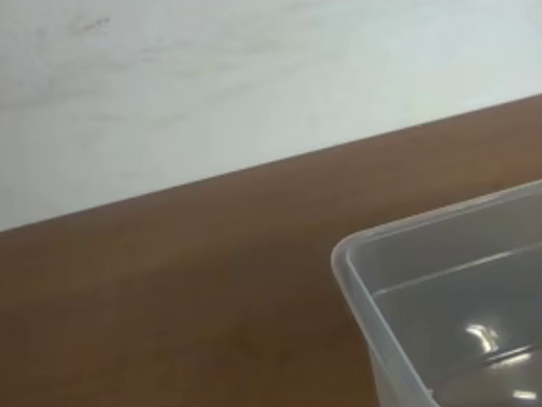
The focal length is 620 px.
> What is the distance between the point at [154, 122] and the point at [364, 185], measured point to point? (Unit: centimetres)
~20.8 centimetres
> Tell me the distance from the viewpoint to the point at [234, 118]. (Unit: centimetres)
~60.8 centimetres
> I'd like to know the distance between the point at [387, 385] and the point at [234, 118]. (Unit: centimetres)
~41.1 centimetres
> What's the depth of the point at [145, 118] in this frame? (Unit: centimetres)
~59.4 centimetres
